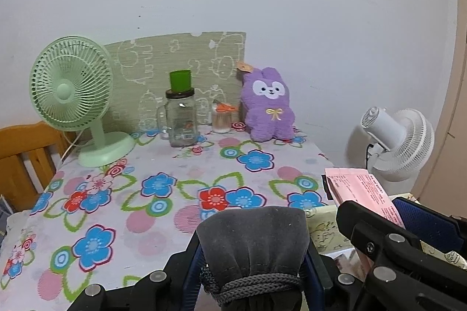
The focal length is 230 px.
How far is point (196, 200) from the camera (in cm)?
39.7
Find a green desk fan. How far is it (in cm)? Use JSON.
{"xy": [71, 92], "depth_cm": 32.4}
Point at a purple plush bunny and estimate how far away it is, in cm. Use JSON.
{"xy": [270, 106], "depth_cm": 57.1}
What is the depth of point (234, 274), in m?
0.085
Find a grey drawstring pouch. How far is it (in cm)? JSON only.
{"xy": [253, 250], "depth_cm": 8.8}
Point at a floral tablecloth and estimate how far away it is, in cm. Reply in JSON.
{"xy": [119, 198], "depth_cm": 38.7}
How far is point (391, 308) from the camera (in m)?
0.040
